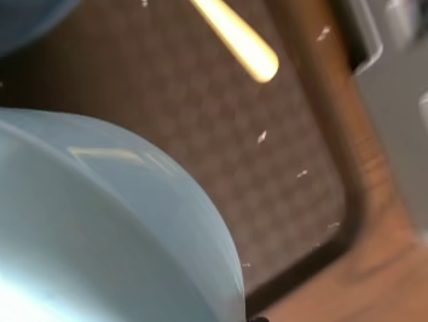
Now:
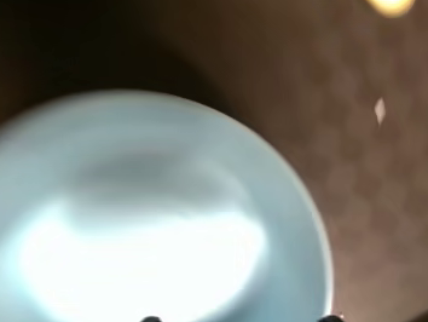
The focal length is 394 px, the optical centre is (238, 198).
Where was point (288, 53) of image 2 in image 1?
[206, 100]
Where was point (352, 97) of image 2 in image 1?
[245, 127]
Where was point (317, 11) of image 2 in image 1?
[222, 76]
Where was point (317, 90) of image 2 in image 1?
[224, 122]
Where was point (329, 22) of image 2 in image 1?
[229, 83]
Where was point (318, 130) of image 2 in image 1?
[226, 146]
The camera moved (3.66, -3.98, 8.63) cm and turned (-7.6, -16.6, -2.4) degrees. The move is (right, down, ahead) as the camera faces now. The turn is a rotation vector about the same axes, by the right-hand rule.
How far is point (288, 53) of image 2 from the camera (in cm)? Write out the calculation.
Same point in image 1: (206, 100)
Lens distortion: small
With the camera's turn undone = (206, 100) rotated by (7.6, 16.6, 2.4) degrees = (328, 40)
Parallax in x = 328 - 288 = 40 px
Pixels from centre = 328 - 238 = 90 px
Depth = (focal length * move right - pixels from centre * move ahead) / parallax = (394 * 3.66 - 90 * 8.63) / 40 = (1442.04 - 776.7) / 40 = 665.34 / 40 = 16.6 cm
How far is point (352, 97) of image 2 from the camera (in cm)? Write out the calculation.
Same point in image 1: (245, 127)
Lens distortion: small
With the camera's turn undone = (245, 127) rotated by (7.6, 16.6, 2.4) degrees = (370, 69)
Parallax in y = 69 - 97 = -28 px
Pixels from centre = 69 - 198 = -129 px
Depth = (focal length * move down - pixels from centre * move ahead) / parallax = (394 * (-3.98) - (-129) * 8.63) / (-28) = (-1568.12 - (-1113.27)) / (-28) = -454.85 / (-28) = 16.2 cm
